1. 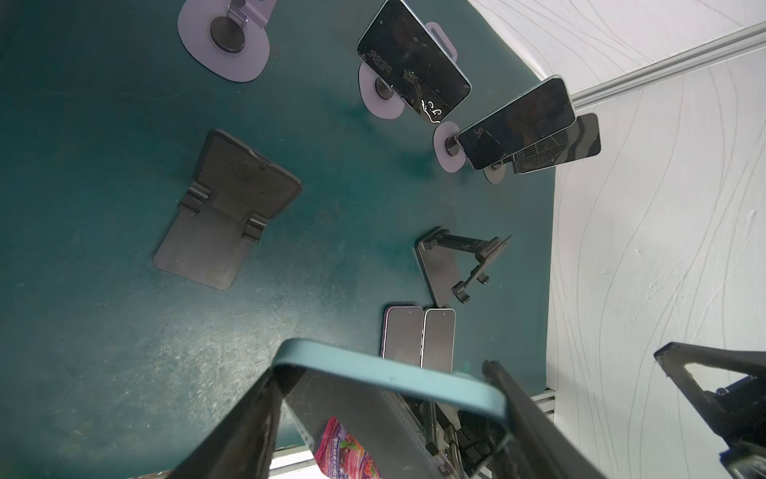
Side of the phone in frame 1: right.
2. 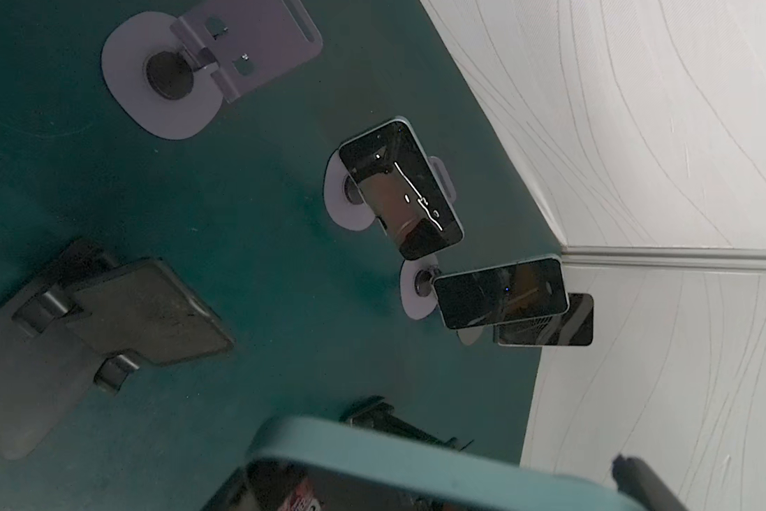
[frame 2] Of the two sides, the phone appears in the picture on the right.
